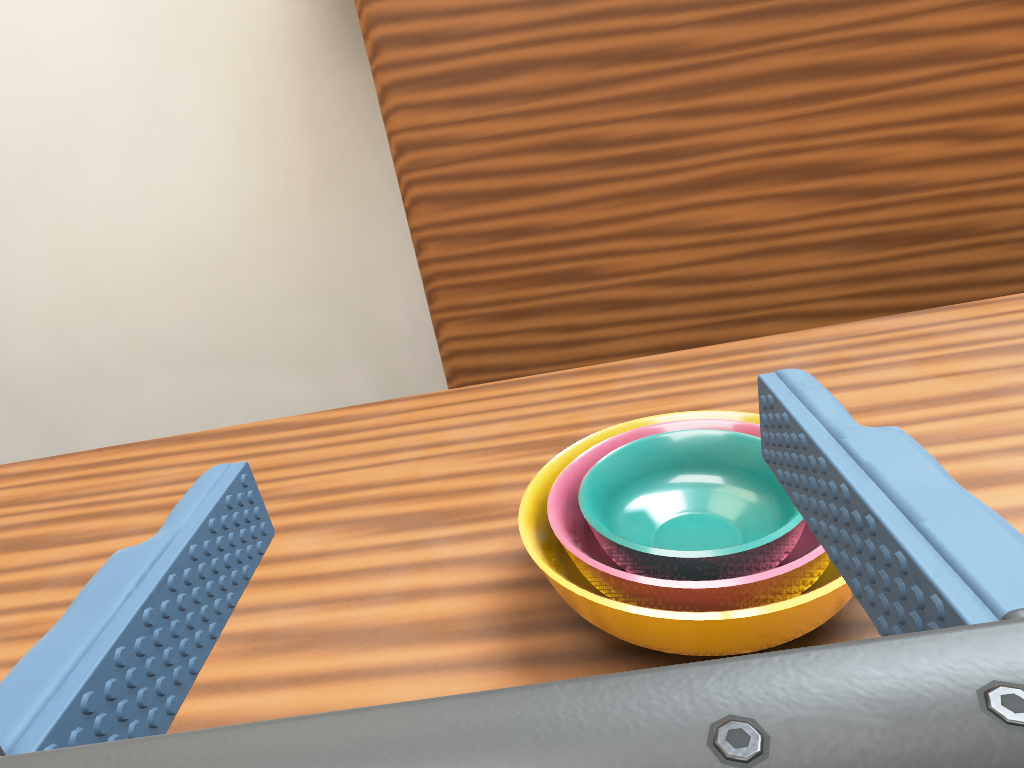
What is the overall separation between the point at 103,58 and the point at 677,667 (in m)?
0.965

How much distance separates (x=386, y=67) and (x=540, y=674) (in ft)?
1.664

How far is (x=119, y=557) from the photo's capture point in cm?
12.3

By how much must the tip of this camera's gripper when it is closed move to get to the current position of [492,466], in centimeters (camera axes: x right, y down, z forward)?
(-1.0, 3.6, 28.5)

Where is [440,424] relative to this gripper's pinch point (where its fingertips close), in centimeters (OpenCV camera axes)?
(-5.1, 1.4, 35.7)

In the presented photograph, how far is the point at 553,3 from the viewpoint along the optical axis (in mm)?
564

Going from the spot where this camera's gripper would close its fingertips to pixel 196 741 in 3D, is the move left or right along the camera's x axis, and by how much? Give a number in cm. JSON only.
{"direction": "left", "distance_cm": 2.8}

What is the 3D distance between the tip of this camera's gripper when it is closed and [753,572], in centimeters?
15.0

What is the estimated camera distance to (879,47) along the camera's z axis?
0.574 m

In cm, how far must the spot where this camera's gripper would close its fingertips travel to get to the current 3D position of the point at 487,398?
38.5

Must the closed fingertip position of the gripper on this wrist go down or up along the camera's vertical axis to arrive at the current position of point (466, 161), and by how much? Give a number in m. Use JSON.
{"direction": "up", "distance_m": 0.214}

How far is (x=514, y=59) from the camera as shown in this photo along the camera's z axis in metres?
0.581

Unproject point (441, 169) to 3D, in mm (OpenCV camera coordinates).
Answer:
(-63, -192, 617)

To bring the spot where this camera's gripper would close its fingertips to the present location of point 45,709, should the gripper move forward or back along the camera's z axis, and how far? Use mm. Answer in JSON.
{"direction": "back", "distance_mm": 60}

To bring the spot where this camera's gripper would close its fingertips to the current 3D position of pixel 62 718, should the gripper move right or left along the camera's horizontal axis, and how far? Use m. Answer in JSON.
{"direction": "left", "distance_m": 0.057}

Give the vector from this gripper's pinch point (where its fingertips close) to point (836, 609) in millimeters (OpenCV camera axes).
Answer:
(117, 63, 92)

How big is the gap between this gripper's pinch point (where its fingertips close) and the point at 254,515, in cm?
5.6

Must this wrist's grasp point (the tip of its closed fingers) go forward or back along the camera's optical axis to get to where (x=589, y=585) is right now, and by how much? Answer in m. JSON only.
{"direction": "forward", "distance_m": 0.146}

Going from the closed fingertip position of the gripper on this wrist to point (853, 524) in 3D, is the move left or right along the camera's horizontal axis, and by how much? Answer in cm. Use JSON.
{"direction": "right", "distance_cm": 5.3}

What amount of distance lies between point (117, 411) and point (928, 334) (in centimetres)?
98.2
